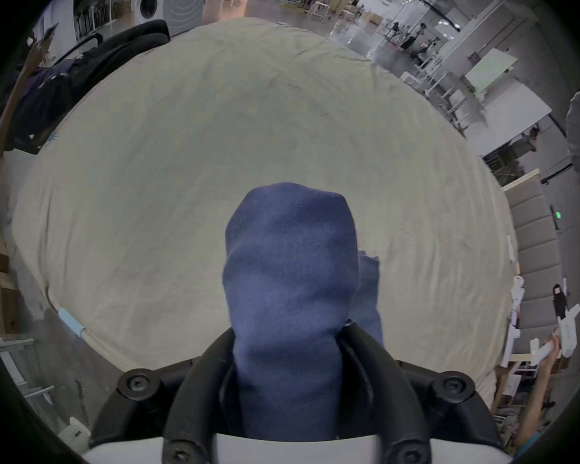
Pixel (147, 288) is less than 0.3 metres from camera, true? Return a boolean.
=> true
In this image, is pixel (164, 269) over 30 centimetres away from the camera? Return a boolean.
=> false
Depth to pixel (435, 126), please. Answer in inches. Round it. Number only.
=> 21
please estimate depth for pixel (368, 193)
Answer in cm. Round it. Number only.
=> 29
